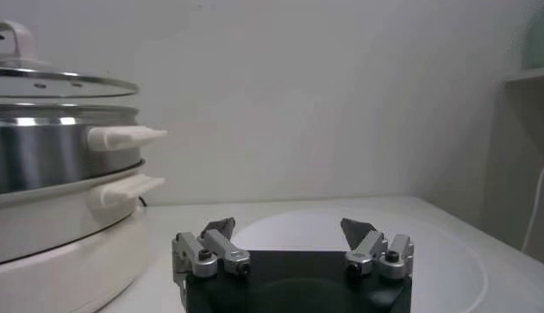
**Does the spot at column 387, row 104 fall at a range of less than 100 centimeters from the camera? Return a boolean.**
True

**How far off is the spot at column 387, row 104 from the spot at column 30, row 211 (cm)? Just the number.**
65.4

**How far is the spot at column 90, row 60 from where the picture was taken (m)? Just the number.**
0.648

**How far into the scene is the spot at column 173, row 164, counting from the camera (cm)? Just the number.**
67.3

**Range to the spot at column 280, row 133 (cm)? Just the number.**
66.3

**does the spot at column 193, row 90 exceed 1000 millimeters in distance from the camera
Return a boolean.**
False

